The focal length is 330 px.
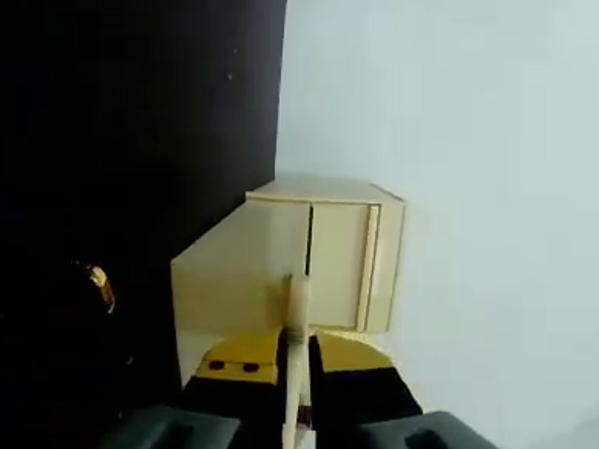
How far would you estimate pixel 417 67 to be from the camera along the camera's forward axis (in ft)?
1.139

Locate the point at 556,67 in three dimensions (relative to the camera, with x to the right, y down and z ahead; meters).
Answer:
(0.379, -0.215, 0.324)

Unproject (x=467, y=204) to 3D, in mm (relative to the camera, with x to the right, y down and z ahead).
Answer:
(213, -21, 378)

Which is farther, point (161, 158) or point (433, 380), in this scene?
point (433, 380)

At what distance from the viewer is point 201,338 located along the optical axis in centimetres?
12.5

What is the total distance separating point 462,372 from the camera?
43.3cm

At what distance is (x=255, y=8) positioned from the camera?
0.656ft

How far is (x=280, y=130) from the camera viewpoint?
1.246 feet

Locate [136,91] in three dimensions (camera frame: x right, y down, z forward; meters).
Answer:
(-0.047, -0.037, 0.080)

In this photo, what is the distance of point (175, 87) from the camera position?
0.340ft

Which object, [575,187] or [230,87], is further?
[575,187]

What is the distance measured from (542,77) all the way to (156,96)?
1.589ft

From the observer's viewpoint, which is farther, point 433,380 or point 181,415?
point 433,380

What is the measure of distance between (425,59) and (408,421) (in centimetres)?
39.8

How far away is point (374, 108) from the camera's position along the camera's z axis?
36.4 centimetres

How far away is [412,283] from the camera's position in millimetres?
405

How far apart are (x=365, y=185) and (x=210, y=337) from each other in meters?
0.259

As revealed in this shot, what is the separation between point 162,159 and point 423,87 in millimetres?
349

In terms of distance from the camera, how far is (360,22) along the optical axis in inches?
13.43

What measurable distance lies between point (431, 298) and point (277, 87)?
335 mm

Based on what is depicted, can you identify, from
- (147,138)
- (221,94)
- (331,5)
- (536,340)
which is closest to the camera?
(147,138)

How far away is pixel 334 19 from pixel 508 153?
0.286 meters

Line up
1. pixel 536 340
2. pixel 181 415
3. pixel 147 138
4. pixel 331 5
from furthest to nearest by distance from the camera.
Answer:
pixel 536 340 > pixel 331 5 > pixel 147 138 > pixel 181 415
